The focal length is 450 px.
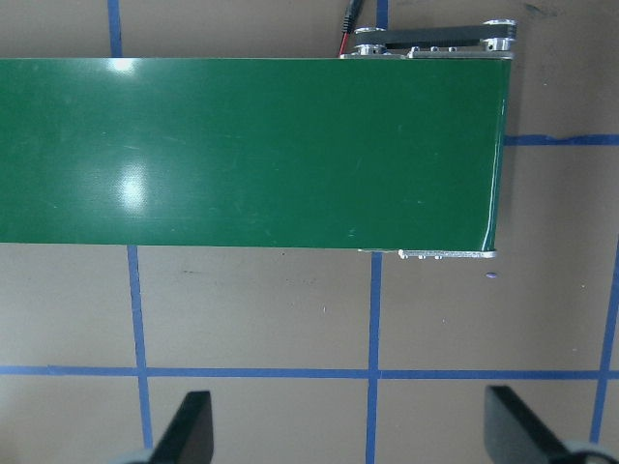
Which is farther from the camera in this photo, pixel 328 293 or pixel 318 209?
pixel 328 293

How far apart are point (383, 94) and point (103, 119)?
0.224m

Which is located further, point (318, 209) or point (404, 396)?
point (404, 396)

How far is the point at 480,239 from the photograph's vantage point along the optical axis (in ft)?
1.201

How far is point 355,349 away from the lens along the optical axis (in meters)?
0.470

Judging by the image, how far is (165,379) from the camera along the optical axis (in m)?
0.483

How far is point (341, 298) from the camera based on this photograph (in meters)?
0.458

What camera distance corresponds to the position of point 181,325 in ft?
1.537

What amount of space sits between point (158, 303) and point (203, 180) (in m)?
0.168

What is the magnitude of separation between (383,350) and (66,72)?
387 mm

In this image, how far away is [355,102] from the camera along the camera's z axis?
35.0 cm

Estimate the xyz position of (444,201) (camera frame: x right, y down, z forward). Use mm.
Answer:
(106, -24, 362)

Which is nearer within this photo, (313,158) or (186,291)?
(313,158)

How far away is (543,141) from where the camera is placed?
420mm

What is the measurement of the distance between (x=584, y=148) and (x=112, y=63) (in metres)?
0.423

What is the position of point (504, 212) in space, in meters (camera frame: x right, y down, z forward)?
(0.186, -0.019, 0.435)

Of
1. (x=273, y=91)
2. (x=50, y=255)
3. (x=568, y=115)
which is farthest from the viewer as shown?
(x=50, y=255)

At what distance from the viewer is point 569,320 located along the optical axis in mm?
459

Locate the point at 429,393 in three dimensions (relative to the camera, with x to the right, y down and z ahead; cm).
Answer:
(12.5, 17.5, 48.0)

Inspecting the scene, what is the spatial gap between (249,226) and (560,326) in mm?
336

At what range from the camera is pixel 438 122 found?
0.351m

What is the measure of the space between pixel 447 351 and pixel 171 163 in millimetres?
330

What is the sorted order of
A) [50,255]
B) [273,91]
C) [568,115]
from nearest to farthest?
[273,91], [568,115], [50,255]
